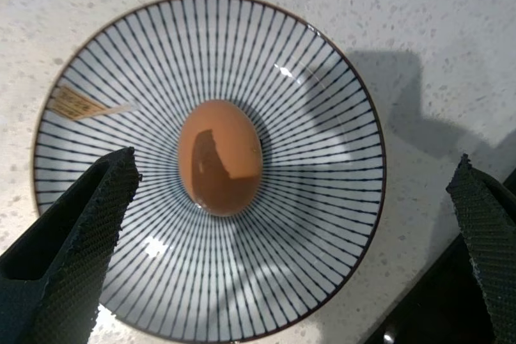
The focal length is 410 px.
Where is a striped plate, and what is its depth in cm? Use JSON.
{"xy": [118, 62], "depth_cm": 21.4}
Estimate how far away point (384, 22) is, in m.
0.246
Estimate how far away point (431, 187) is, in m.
0.247
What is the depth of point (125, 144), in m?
0.223
